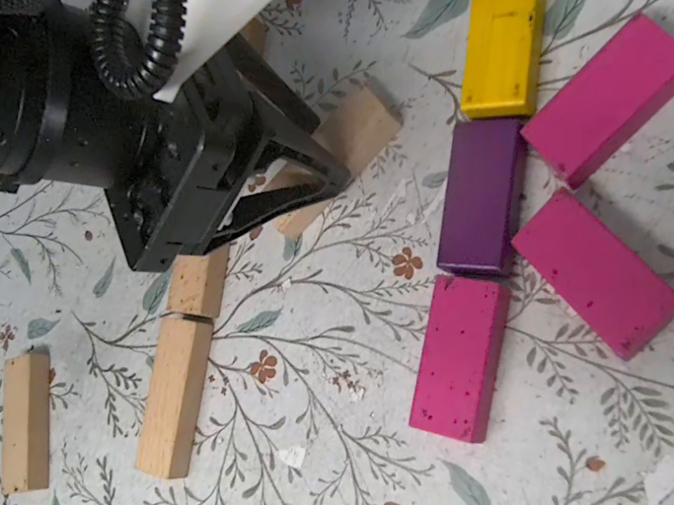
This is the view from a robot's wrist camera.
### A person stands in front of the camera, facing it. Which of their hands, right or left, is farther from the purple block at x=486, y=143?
right

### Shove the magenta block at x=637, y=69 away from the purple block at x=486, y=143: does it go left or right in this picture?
right

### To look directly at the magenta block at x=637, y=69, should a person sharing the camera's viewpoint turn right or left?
right

